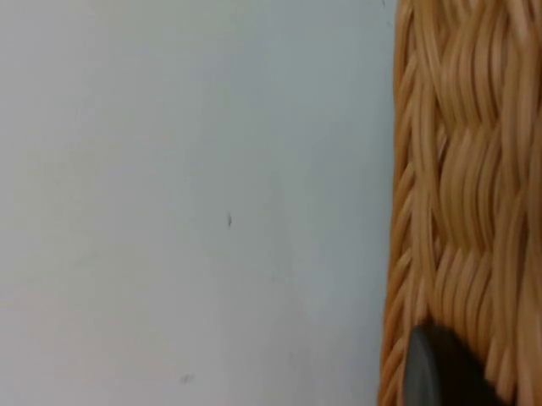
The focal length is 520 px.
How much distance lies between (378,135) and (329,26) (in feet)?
0.196

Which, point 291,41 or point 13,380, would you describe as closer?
point 13,380

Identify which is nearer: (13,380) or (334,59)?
(13,380)

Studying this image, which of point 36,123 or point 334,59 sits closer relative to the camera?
point 36,123

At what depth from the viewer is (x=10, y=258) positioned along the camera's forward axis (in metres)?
0.188

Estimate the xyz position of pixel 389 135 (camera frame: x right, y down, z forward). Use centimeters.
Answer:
(6.0, -4.0, 27.2)

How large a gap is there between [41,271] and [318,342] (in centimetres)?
13.0

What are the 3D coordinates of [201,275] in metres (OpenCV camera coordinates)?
(-0.031, 0.027, 0.222)

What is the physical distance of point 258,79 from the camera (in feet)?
0.781

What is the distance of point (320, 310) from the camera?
0.254 metres

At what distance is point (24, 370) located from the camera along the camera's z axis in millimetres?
190

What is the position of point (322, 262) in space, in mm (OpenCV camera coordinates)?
(23, 25, 253)

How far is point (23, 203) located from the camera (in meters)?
0.190

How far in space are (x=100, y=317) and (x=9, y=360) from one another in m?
0.034

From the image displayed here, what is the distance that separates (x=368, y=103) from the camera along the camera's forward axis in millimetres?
269

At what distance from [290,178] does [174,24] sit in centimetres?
8.3

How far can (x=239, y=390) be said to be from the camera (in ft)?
0.767

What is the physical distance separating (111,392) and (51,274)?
52 mm

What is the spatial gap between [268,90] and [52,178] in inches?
4.00

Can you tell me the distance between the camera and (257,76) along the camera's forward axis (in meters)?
0.238

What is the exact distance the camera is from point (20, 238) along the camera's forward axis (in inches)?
7.45
